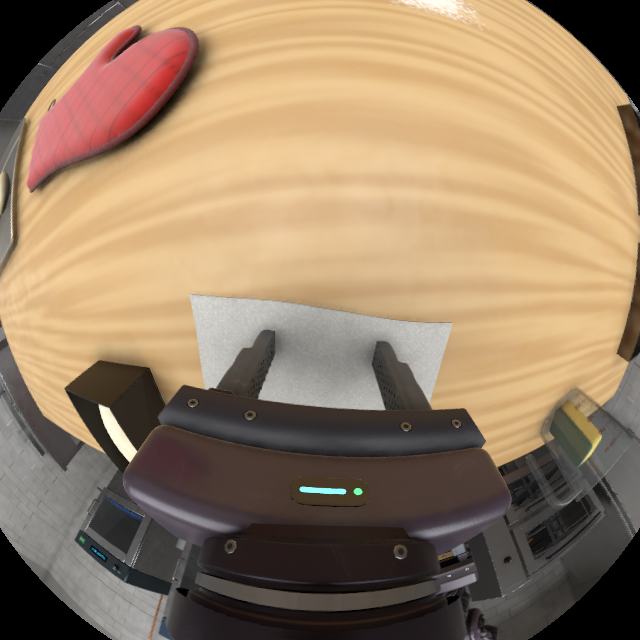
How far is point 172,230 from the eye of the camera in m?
0.14

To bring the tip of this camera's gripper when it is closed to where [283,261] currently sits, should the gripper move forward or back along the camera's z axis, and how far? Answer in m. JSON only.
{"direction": "back", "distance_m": 0.019}

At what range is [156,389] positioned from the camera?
0.19 metres

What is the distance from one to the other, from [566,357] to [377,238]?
29.3 cm

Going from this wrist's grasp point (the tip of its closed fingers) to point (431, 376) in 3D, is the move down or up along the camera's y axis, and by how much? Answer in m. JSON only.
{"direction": "down", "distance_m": 0.027}

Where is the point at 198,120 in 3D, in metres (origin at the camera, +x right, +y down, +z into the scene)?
(-0.087, -0.143, 0.104)

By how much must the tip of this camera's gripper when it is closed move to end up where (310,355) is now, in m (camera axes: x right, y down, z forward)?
(-0.010, 0.006, 0.004)

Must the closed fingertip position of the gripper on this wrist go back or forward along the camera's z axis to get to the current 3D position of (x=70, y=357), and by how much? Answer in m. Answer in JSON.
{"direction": "forward", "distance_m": 0.028}

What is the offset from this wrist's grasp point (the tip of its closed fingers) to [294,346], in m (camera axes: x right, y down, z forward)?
(-0.022, -0.001, 0.002)

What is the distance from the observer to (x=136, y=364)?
181 mm

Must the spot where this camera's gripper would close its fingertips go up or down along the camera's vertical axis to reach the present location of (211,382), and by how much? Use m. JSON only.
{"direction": "down", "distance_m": 0.034}

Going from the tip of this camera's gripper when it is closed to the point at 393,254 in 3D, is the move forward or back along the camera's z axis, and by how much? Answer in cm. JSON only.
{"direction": "back", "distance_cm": 2.3}

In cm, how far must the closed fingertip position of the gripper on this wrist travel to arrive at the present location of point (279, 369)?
4.0

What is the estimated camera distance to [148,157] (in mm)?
112

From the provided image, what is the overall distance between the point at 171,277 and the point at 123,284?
0.06 meters

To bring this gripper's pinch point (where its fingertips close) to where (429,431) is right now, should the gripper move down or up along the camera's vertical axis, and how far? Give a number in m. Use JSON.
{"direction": "down", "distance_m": 0.017}

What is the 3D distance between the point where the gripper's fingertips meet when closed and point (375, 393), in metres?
0.06

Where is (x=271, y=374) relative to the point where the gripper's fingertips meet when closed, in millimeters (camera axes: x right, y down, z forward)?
(-42, 23, 12)

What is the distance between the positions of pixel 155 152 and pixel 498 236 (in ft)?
0.89

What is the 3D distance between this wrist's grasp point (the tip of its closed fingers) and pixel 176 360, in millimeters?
133
